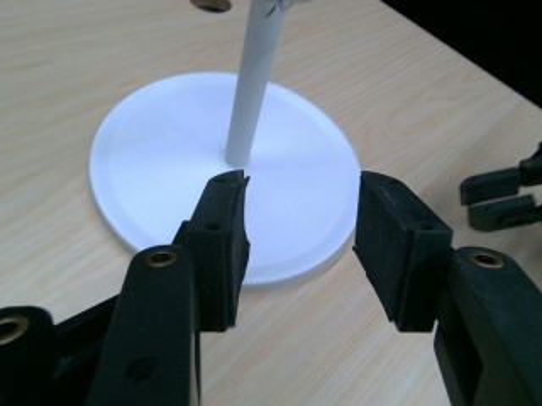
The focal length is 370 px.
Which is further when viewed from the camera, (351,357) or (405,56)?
(405,56)

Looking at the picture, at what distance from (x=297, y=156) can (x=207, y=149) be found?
7.3cm

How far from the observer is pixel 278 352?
8.71 inches

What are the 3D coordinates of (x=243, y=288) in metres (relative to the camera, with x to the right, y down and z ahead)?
(-0.018, 0.056, 0.240)

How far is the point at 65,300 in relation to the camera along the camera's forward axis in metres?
0.214

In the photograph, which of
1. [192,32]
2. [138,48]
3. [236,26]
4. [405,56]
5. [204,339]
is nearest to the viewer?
[204,339]

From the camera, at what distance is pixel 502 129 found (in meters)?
0.414

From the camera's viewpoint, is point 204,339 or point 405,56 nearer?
point 204,339

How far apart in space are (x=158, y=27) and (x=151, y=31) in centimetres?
1.0

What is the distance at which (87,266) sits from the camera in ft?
0.745

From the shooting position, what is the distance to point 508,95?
18.23 inches

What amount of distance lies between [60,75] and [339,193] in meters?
0.256

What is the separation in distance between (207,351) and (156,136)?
16.3 centimetres

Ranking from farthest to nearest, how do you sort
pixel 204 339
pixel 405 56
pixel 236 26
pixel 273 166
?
pixel 405 56
pixel 236 26
pixel 273 166
pixel 204 339

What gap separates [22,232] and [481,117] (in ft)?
1.501

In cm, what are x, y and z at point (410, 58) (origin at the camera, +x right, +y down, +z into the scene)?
(17.8, -18.5, 46.3)

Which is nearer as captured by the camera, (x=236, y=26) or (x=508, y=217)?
(x=508, y=217)

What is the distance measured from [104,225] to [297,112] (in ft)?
0.623

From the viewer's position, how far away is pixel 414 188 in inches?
12.90

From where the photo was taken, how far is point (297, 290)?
0.247 m

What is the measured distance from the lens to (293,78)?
38.4 centimetres

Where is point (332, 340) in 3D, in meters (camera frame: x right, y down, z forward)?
(0.039, 0.088, 0.232)

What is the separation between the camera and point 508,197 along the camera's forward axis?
0.850ft
